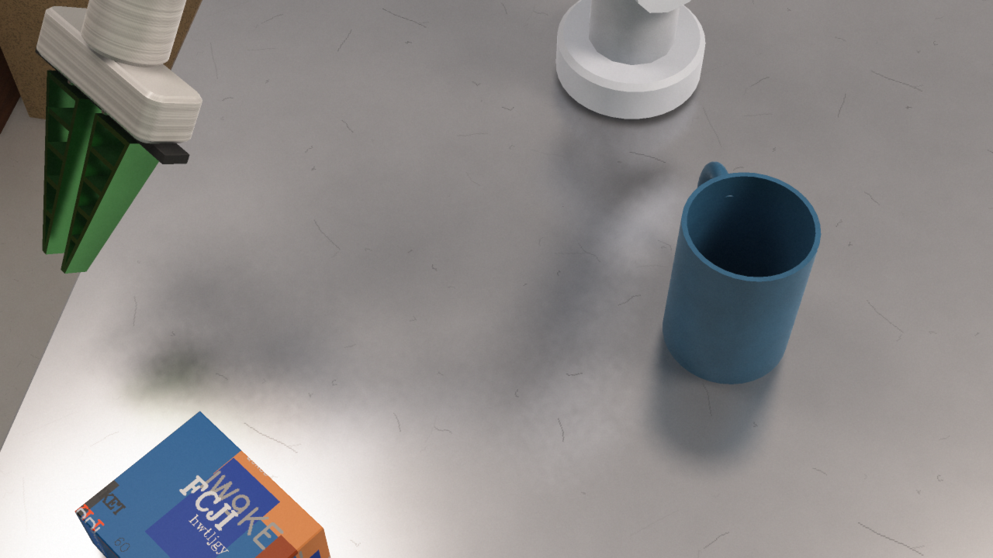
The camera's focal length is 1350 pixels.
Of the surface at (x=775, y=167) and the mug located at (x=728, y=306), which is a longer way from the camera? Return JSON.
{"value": "surface at (x=775, y=167)"}
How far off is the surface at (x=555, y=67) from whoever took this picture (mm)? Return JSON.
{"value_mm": 974}
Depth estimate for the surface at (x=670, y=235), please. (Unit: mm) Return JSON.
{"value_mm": 885}
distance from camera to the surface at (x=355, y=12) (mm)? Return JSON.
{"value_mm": 1007}
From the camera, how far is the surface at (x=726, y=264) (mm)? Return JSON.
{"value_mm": 845}
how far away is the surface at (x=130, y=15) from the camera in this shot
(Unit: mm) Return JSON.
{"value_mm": 687}
